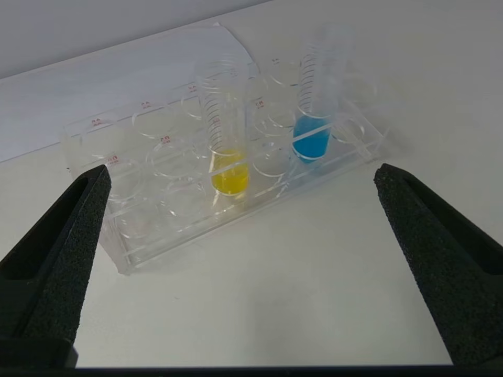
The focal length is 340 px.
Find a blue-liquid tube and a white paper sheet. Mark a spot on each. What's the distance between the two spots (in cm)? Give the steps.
Blue-liquid tube: at (327, 46), depth ≈ 20.8 cm
White paper sheet: at (8, 118), depth ≈ 31.8 cm
Offset across the image ≈ 26.7 cm
Depth offset = 31.8 − 20.8 = 11.0 cm
Distance = √(offset across the image² + depth offset²) = √(26.7² + 11.0²) = 28.9 cm
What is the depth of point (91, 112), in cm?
32.8
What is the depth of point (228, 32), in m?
0.40
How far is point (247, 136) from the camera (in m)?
0.22
